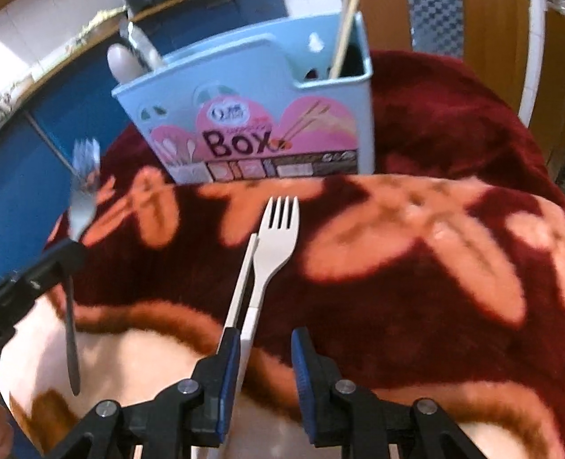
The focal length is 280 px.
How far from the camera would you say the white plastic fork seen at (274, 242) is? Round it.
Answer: 17 cm.
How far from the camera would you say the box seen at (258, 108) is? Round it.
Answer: 17 cm.
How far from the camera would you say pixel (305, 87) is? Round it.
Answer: 15 cm.
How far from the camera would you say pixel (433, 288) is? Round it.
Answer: 13 cm.
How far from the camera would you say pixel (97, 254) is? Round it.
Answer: 22 cm.
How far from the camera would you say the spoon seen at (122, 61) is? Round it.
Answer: 15 cm.
